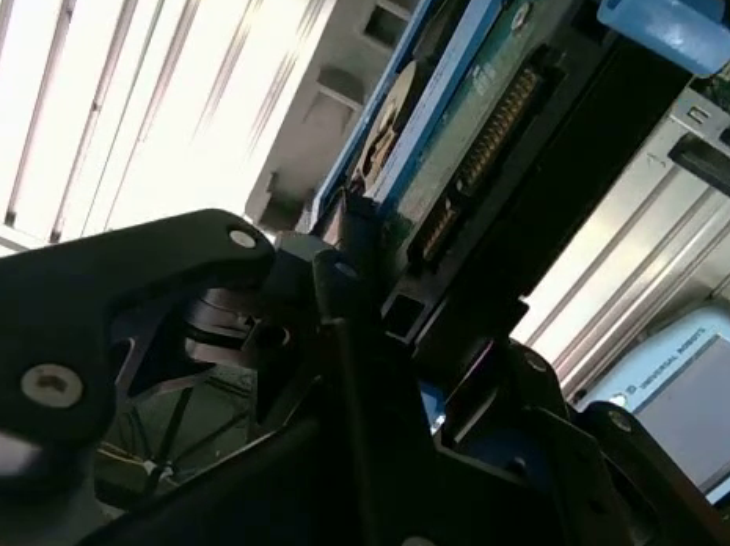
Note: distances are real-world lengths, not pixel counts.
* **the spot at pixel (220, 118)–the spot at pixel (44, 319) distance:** 454 mm.
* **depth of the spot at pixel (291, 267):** 119 mm.
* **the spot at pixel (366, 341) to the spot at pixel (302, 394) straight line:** 13 mm.
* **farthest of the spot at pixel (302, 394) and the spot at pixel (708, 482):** The spot at pixel (708, 482).
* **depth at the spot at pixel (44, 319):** 75 mm.
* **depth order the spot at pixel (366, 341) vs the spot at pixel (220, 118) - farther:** The spot at pixel (220, 118).
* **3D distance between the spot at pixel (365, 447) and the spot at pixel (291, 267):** 52 mm.
